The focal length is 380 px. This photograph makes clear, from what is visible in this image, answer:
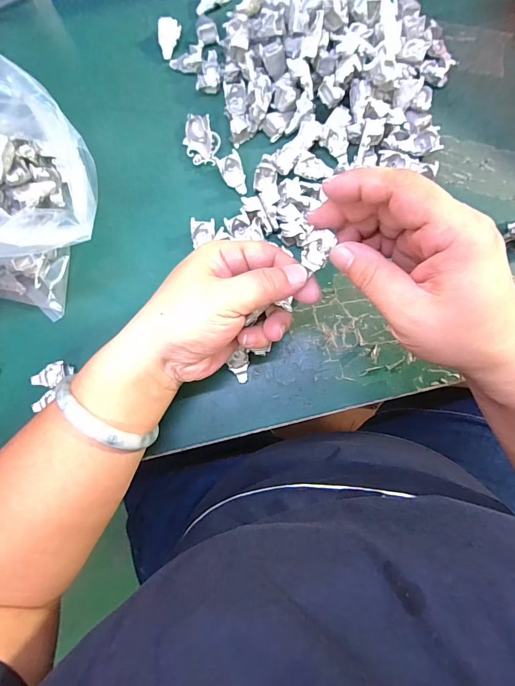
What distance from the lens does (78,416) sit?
21.2 centimetres

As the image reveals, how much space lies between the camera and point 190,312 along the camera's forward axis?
20.1cm

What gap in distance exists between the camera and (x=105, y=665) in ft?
0.50

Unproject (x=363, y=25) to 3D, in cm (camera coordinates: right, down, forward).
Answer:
(8.1, -24.3, 28.8)

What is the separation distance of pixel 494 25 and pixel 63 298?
16.78 inches

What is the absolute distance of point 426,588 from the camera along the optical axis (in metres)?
0.16

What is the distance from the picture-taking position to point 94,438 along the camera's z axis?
0.698ft

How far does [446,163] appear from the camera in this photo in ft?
1.00

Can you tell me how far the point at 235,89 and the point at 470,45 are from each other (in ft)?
0.67

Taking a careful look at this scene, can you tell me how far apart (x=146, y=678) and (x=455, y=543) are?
0.470 feet

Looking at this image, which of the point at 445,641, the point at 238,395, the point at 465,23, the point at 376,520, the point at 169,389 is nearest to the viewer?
the point at 445,641

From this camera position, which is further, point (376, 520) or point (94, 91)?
point (94, 91)

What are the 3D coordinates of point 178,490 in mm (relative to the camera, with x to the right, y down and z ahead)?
(-83, 154, 394)

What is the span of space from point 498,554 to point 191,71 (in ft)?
1.30

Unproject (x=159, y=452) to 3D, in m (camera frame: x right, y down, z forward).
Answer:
(-0.072, 0.080, 0.276)

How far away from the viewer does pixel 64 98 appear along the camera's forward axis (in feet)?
1.04

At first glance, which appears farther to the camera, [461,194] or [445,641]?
[461,194]

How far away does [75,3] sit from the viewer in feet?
1.12

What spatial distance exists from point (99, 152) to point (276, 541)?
12.53 inches

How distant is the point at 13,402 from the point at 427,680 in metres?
0.30

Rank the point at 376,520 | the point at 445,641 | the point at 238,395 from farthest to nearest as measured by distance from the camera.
the point at 238,395, the point at 376,520, the point at 445,641

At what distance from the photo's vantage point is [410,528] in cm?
19.5

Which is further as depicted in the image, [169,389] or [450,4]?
[450,4]
